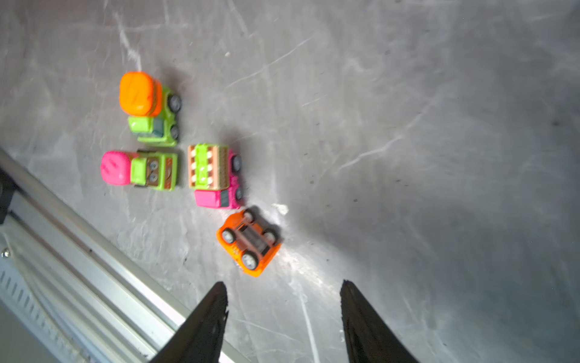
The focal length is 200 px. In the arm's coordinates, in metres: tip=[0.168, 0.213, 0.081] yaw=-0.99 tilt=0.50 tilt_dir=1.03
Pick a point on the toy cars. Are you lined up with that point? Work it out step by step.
Toy cars: pixel (208, 176)
Going straight down, the gripper lands at: (301, 241)
Offset right in the image ≈ -0.060 m
Offset up in the image ≈ 0.049 m
Image right, in the arm's axes = (cos(yaw), sin(yaw)) = (cos(-0.99), sin(-0.99)) = (0.549, -0.836)
Image up, in the arm's axes = (-sin(yaw), cos(yaw)) = (0.836, 0.549)
Move = offset right × image right + offset up × image up = -0.060 × (0.549, -0.836) + 0.049 × (0.836, 0.549) = (0.008, 0.077) m
New position = tip + move = (0.168, 0.213) + (0.008, 0.077) = (0.176, 0.290) m
Length of the move = √(0.008² + 0.077²) = 0.077 m
Lined up (within 0.02 m)? 0.077 ≥ 0.02, so no
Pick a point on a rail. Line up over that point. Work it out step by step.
Rail: pixel (78, 226)
Going straight down, the gripper lands at: (301, 241)
Offset right in the image ≈ -0.234 m
Offset up in the image ≈ -0.001 m
Image right, in the arm's axes = (cos(yaw), sin(yaw)) = (cos(-0.99), sin(-0.99)) = (0.549, -0.836)
Image up, in the arm's axes = (-sin(yaw), cos(yaw)) = (0.836, 0.549)
Move = offset right × image right + offset up × image up = -0.234 × (0.549, -0.836) + (-0.001) × (0.836, 0.549) = (-0.129, 0.195) m
New position = tip + move = (0.168, 0.213) + (-0.129, 0.195) = (0.039, 0.408) m
Length of the move = √((-0.129)² + 0.195²) = 0.234 m
Lined up before moving (within 0.02 m)? 0.234 ≥ 0.02, so no
